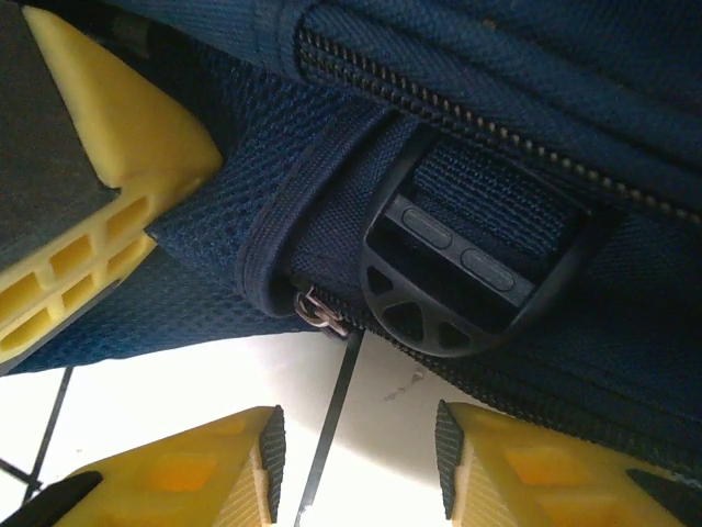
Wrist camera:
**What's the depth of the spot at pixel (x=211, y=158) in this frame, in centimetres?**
Approximately 9.3 centimetres

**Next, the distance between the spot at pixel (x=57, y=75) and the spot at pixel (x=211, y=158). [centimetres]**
Approximately 3.0 centimetres

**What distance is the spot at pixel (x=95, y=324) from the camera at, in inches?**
Approximately 4.4 inches

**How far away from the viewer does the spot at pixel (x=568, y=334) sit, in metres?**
Approximately 0.081 metres

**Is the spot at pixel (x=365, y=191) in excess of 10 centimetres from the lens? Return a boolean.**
False

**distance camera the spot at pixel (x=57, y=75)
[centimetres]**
Approximately 6.8 centimetres

